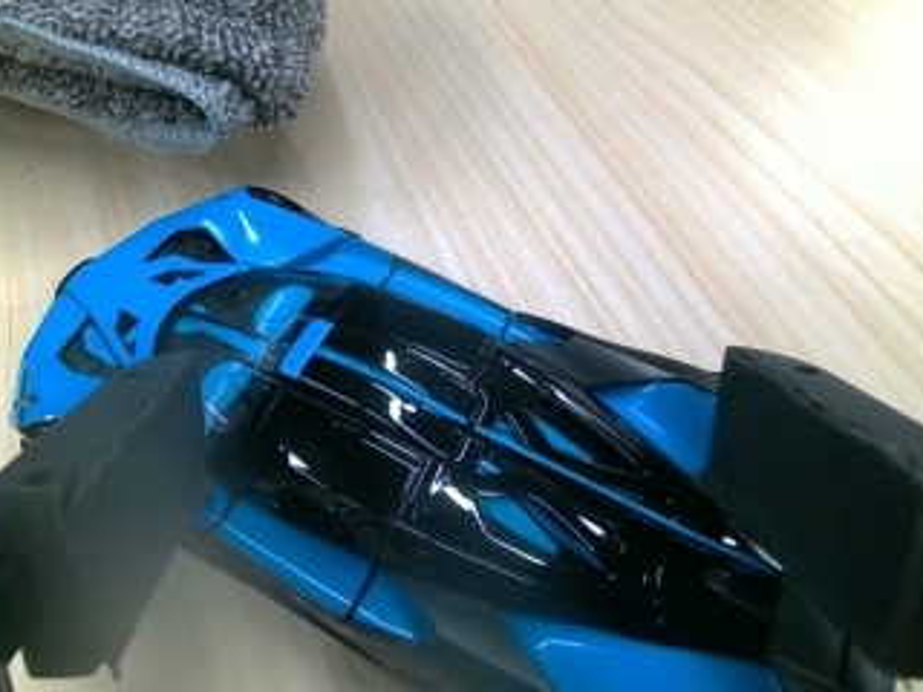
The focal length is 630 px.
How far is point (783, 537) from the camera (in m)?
0.071
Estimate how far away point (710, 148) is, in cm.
17.1
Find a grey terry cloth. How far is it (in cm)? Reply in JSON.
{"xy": [165, 70], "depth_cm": 11.9}
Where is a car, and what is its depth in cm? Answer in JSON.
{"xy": [454, 500], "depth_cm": 8.1}
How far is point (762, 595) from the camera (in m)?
0.075
